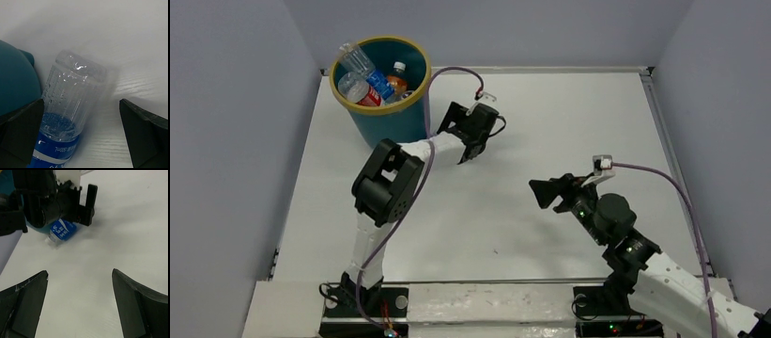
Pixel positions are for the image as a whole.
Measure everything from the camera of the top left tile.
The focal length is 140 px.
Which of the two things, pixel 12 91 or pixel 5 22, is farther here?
pixel 5 22

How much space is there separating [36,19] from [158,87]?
224 millimetres

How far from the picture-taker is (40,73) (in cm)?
23.5

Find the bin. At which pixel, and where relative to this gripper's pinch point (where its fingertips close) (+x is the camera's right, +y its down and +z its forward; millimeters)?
[2,77], offset (-96, -27, 17)

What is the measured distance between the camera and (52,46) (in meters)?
0.223

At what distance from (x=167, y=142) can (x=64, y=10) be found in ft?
0.714

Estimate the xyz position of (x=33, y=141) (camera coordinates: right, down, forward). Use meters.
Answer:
(-0.045, 0.051, 0.122)

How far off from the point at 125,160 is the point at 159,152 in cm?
11.1

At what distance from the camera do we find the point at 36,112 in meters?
0.130

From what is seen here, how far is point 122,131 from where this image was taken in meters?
0.164

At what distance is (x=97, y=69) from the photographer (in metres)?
0.183

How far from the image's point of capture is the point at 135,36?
0.523 feet

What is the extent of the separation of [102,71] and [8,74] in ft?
0.394

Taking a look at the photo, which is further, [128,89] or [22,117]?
[128,89]

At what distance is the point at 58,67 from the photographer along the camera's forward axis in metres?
0.205

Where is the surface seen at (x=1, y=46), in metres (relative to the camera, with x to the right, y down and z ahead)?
(-0.115, -0.052, 0.192)

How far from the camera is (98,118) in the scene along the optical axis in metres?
0.180

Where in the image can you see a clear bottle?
(68, 101)

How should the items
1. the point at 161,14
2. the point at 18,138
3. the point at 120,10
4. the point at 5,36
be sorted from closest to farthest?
the point at 18,138 < the point at 161,14 < the point at 120,10 < the point at 5,36
